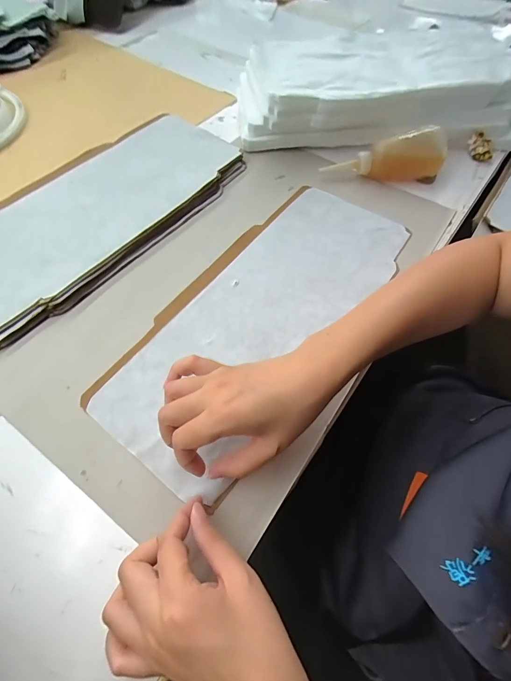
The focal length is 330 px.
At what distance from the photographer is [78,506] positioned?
0.939 feet

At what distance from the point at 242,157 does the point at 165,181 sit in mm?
128

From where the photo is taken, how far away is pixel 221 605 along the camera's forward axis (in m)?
0.205

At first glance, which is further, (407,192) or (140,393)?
(407,192)

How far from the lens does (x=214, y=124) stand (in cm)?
57.8

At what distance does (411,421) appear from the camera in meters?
0.403

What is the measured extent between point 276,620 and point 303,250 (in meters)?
0.372

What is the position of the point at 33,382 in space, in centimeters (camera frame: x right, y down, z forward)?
(-22.6, 4.3, 33.9)

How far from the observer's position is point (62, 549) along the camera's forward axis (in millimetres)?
270

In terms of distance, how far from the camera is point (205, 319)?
0.381m

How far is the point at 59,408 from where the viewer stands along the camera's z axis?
0.327 metres

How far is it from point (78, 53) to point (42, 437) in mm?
739

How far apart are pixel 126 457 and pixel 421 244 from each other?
434 mm

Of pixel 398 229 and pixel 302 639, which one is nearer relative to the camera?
pixel 302 639

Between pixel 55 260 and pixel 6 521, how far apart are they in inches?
10.81

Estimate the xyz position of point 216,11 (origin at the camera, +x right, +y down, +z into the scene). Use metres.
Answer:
(-0.099, -0.846, 0.857)

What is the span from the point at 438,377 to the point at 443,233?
0.205m

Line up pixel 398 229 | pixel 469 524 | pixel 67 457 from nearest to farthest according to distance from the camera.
1. pixel 469 524
2. pixel 67 457
3. pixel 398 229

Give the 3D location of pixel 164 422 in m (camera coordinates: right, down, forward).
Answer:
(-0.072, 0.065, 0.264)

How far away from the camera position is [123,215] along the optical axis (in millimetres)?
435

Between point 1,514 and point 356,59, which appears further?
point 356,59

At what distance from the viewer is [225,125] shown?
580 mm

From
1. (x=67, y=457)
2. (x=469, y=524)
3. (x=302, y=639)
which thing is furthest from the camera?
(x=302, y=639)
